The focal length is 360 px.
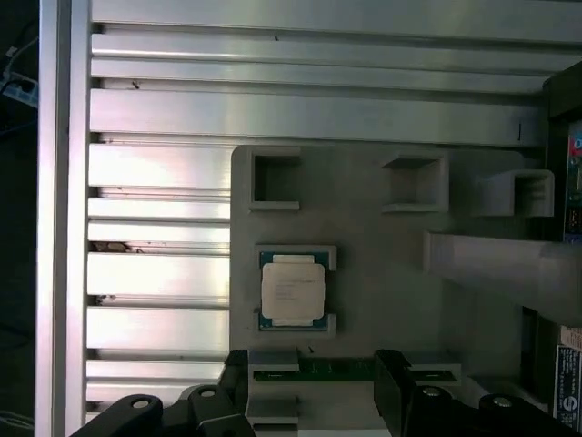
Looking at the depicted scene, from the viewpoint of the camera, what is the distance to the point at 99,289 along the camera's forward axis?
264mm

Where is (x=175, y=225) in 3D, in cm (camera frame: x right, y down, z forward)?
(-8.4, 0.1, 26.5)

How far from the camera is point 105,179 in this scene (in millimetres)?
262

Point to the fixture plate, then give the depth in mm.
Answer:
[365, 274], 262 mm

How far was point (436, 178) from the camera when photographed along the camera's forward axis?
0.228 m

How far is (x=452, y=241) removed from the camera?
0.223 m

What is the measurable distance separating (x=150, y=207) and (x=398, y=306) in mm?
196

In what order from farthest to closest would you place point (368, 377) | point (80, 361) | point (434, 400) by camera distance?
point (80, 361)
point (368, 377)
point (434, 400)

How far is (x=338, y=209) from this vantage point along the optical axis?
10.24 inches

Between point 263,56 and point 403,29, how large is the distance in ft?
0.349

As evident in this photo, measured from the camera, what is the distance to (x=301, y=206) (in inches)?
10.20

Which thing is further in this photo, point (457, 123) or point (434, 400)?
point (457, 123)

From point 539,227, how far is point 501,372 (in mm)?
112

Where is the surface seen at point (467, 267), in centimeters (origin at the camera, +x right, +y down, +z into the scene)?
(10.2, 2.5, 20.5)

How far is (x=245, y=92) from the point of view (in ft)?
0.868

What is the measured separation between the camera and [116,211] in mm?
264

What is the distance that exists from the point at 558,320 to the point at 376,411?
0.173 meters

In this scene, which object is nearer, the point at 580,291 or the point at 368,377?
the point at 580,291
